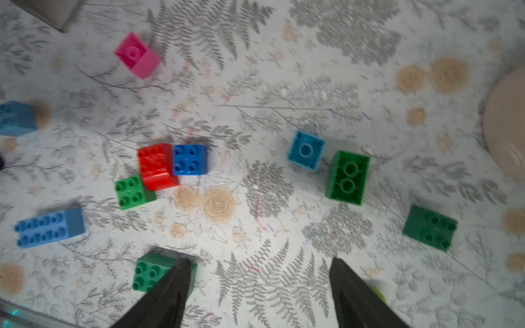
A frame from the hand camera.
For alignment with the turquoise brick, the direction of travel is right.
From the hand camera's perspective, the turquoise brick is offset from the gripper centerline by 1.5 cm up.
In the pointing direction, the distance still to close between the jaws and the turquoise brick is 11.3 cm.
